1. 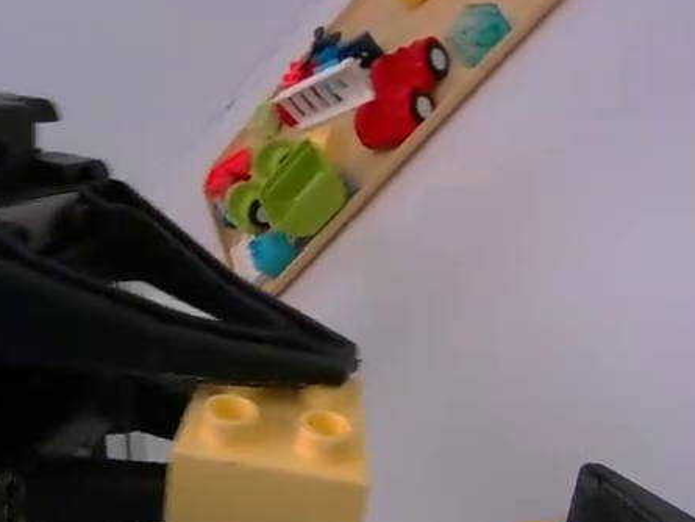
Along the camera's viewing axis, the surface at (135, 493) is 0.111 metres out.
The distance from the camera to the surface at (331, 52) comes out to 0.582 metres.
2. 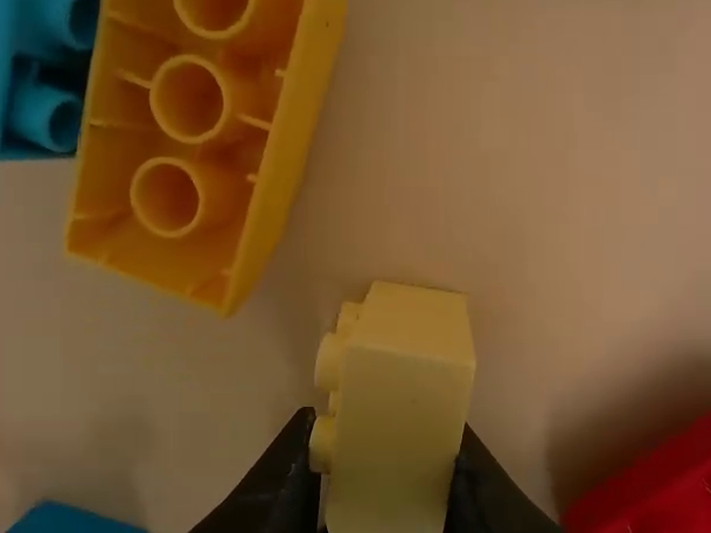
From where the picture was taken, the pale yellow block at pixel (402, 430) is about 0.071 metres away.
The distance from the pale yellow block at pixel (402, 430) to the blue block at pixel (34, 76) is 0.080 metres.
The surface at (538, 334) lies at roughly 0.096 metres from the camera.
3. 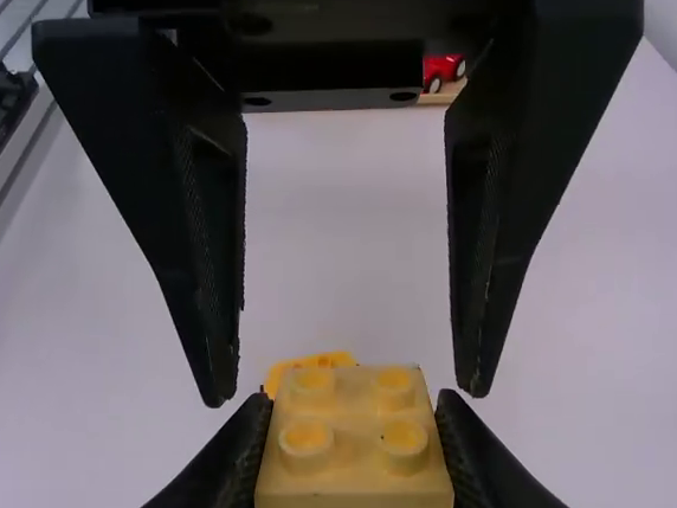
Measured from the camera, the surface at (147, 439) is 0.277 metres away.
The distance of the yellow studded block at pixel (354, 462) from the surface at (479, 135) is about 0.071 metres.
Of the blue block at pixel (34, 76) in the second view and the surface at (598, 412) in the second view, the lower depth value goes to the blue block at pixel (34, 76) in the second view.
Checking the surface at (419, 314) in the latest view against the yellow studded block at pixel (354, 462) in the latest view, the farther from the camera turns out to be the surface at (419, 314) in the latest view.
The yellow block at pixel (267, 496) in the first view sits 0.096 metres from the camera.
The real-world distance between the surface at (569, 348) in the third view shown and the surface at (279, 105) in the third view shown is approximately 0.269 metres.
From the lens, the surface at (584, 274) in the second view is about 0.091 metres away.
